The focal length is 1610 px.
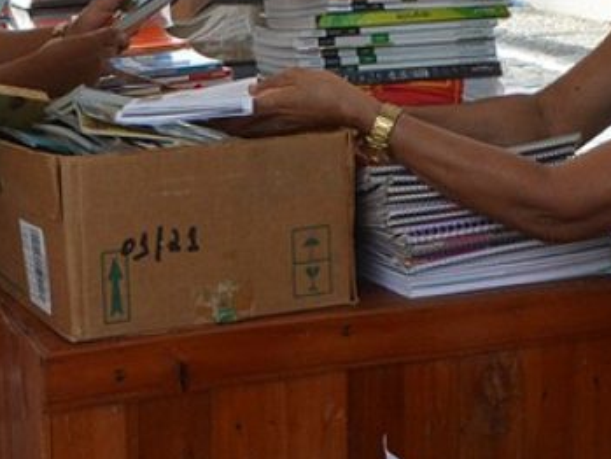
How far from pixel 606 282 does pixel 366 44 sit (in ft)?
1.77

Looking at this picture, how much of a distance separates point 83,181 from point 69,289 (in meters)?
0.14

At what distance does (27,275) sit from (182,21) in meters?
1.32

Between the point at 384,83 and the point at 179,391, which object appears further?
the point at 384,83

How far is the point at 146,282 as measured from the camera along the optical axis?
197cm

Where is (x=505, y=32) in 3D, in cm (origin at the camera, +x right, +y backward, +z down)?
(172, -1383, -169)

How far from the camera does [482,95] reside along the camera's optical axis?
309 centimetres

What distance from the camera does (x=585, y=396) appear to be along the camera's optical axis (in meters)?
2.26

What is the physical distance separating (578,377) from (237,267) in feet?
1.79

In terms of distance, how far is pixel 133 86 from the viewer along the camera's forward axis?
272 centimetres

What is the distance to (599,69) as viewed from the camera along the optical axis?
8.61 feet

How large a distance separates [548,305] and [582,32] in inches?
489

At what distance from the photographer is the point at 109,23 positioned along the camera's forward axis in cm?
285

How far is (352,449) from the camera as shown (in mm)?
2150

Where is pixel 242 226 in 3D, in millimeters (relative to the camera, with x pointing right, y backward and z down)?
(-79, -2003, -3)

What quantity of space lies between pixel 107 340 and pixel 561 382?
66cm

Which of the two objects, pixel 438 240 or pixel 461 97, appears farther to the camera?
pixel 461 97

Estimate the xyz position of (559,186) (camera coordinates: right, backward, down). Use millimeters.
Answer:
(332, -2109, -56)

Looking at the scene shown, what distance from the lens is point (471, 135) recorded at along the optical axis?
2.57 m

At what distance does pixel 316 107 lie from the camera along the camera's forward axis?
2132 mm
